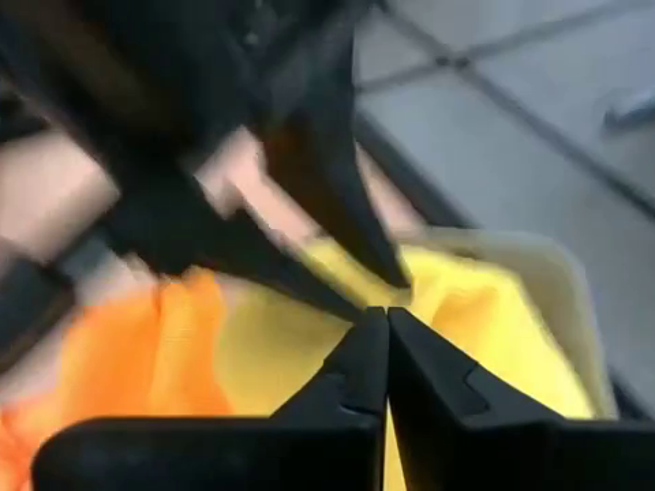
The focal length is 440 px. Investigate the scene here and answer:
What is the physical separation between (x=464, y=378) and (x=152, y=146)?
9.9 cm

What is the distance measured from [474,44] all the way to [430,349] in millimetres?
2498

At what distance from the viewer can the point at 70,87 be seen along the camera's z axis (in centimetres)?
11.4

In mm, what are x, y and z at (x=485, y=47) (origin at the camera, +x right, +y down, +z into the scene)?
(799, -1004, 2204)

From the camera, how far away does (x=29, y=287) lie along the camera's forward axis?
0.335 ft

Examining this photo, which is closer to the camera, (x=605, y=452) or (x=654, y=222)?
(x=605, y=452)

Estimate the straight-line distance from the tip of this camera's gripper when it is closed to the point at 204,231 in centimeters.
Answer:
5.7

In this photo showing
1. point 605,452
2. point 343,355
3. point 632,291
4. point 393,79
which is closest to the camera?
point 605,452

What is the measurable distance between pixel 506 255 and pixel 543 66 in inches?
88.07

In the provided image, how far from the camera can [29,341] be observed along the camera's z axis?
10.1 centimetres

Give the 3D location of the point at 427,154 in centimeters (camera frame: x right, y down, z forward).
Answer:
(39.7, -35.7, 173.4)

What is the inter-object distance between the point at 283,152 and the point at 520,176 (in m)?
1.65

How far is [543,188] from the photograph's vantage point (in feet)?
5.17

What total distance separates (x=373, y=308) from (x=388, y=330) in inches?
0.50

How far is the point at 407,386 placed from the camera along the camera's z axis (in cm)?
8.1

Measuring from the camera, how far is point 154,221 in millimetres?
122

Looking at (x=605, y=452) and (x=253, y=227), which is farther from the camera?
(x=253, y=227)

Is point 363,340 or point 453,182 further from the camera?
point 453,182

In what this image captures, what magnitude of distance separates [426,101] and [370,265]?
1.95 meters

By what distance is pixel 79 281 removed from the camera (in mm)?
120

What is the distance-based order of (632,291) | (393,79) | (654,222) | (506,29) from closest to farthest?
(632,291) < (654,222) < (393,79) < (506,29)

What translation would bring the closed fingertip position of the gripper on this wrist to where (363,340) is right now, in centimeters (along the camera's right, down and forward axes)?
(-0.9, -0.1, -2.4)

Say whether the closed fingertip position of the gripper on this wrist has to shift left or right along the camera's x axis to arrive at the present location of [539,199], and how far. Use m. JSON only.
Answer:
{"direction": "right", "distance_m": 0.742}

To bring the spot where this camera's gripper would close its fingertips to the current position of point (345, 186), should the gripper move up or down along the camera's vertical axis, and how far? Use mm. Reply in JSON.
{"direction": "up", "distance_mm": 39}

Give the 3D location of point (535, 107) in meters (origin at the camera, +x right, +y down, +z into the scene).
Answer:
(0.902, -0.599, 1.874)

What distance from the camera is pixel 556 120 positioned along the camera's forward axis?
1.81 m

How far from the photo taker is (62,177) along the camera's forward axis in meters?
0.40
